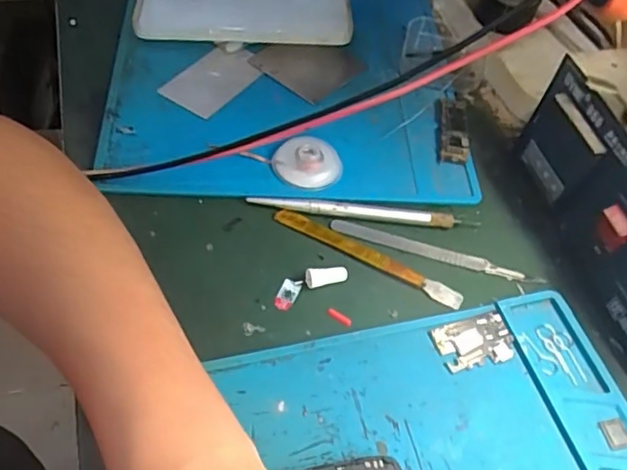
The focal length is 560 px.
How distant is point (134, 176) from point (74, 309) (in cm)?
13.7

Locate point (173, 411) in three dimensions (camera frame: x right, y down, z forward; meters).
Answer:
(-0.052, 0.065, 0.201)

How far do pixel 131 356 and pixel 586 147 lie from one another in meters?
0.264

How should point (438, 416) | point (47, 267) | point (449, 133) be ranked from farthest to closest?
point (449, 133) → point (438, 416) → point (47, 267)

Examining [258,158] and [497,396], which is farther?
[258,158]

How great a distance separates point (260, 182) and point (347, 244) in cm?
7.0

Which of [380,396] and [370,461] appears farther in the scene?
[380,396]

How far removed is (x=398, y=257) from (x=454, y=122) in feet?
0.407

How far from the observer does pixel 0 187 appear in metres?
0.254

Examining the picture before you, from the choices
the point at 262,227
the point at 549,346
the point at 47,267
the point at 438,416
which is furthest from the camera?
the point at 262,227

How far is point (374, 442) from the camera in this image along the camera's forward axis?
0.878ft

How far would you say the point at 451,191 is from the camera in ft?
1.235

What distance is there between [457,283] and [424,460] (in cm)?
11.0

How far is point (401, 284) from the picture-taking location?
0.331 metres

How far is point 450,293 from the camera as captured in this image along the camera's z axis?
328 millimetres

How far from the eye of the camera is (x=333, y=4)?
47.4cm

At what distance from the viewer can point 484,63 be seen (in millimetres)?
437

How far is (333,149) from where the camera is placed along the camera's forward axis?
0.382 meters

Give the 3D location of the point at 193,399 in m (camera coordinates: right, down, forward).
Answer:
(-0.047, 0.064, 0.211)

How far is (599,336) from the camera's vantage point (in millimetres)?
326

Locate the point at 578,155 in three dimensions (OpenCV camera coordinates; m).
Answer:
(0.148, -0.043, 0.329)

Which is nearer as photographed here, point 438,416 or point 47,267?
point 47,267

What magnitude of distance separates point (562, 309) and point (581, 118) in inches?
4.18
